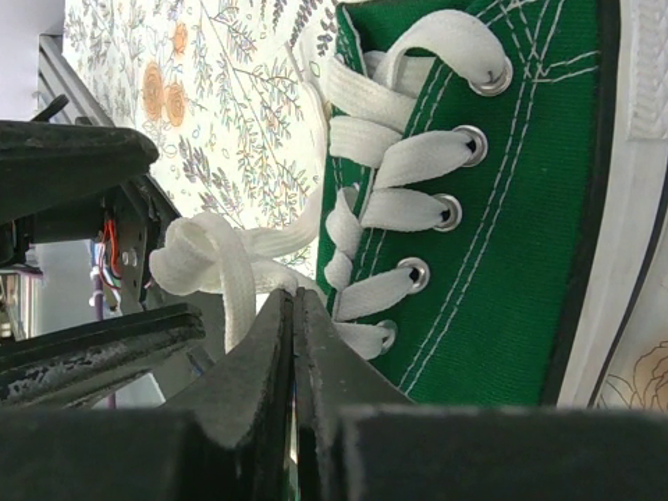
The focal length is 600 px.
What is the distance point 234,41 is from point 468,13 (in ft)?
0.64

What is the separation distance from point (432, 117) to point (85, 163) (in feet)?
0.26

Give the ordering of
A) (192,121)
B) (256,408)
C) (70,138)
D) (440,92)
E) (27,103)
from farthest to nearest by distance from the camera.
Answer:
(27,103) > (192,121) > (440,92) > (70,138) > (256,408)

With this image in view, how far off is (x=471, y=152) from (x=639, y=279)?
48 mm

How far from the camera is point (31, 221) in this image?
43.3 cm

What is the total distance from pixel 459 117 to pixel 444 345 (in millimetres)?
56

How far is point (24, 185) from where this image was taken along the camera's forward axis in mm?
121

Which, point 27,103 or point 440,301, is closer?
point 440,301

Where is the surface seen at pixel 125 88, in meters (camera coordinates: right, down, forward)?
(-0.157, -0.122, 0.440)

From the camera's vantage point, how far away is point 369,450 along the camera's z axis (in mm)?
33

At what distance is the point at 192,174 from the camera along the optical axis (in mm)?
354

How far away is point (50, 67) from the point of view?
0.63 m

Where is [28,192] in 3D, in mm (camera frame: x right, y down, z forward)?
(-66, -12, 125)

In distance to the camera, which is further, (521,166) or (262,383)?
(521,166)

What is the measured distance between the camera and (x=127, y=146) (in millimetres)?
124

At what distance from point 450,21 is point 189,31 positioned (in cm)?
24.8

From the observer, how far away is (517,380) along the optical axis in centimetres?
14.6

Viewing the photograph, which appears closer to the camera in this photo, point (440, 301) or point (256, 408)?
point (256, 408)

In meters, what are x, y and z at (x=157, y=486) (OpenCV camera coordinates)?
(-0.009, 0.012, 0.032)

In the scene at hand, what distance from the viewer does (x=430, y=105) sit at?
14.1 cm

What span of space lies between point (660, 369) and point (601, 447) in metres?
0.13

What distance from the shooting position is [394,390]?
84 mm

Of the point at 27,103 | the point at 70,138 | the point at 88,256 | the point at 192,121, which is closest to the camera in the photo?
the point at 70,138
